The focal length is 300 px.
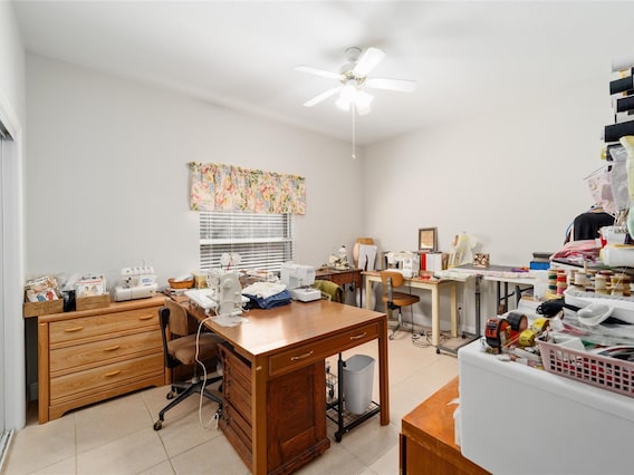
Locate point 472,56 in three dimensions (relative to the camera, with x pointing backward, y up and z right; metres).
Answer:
(-2.47, 1.54, 1.33)

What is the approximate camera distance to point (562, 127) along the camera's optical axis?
304 cm

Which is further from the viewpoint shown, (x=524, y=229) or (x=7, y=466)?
(x=524, y=229)

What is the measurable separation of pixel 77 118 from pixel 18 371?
82.2 inches

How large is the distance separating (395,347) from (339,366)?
170 cm

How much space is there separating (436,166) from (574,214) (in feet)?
5.50

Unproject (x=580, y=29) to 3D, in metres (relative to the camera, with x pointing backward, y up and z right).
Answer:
(-2.09, 1.52, 1.94)

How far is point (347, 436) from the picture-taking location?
6.53 ft

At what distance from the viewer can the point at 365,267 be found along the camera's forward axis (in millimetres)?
4655

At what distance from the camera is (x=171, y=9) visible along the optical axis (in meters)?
2.07

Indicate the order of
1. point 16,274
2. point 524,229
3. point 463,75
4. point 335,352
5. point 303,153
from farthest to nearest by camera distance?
point 303,153 > point 524,229 > point 463,75 > point 16,274 > point 335,352

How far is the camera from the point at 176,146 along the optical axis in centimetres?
330

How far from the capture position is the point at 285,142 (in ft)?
13.6

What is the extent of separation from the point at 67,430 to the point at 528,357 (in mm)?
2854

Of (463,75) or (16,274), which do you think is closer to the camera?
(16,274)

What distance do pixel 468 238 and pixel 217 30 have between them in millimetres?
3411

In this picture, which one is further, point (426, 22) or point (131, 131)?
point (131, 131)

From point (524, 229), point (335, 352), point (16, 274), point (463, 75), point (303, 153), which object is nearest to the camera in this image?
point (335, 352)

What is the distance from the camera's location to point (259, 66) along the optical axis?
107 inches

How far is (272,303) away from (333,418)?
945mm

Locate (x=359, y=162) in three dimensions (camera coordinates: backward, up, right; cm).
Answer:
(-508, 128, 75)

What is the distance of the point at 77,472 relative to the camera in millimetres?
1797

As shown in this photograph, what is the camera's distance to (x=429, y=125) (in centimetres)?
413
